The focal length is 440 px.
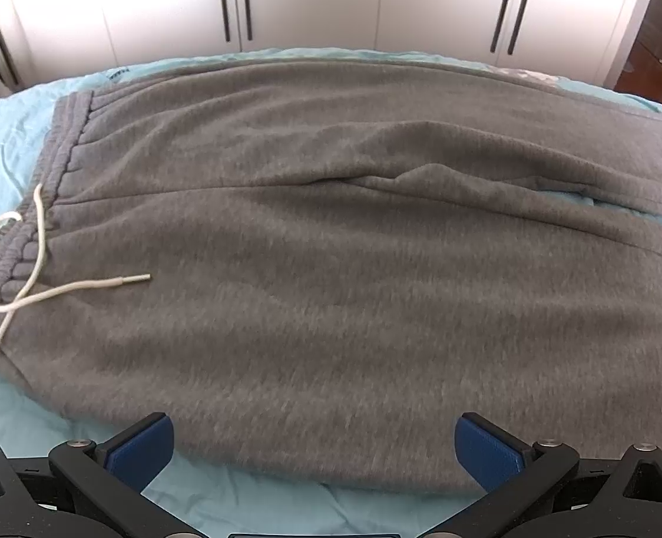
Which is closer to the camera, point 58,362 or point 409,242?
point 58,362

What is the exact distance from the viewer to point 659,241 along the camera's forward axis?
325 mm

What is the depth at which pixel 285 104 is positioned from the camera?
39.6 centimetres

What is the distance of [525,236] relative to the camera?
12.75 inches

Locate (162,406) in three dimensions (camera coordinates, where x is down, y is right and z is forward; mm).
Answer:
(79, -98, 235)

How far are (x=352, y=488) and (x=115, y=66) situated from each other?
1.425m

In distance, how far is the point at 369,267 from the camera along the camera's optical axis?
30.2cm

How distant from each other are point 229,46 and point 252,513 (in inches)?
51.46

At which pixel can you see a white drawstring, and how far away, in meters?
[42,250], 0.300 meters

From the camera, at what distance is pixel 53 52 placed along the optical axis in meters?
1.096

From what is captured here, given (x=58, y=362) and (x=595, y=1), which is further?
(x=595, y=1)

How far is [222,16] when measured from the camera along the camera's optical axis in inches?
44.12

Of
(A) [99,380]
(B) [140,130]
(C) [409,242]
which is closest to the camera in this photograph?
(A) [99,380]

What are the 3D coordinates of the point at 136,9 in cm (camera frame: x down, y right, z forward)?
(-78.3, -55.8, 105.2)

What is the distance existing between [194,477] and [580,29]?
5.232 feet

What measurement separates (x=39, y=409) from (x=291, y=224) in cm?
22.6

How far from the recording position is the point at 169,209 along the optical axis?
0.313m

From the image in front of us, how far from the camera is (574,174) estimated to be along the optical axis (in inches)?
13.49
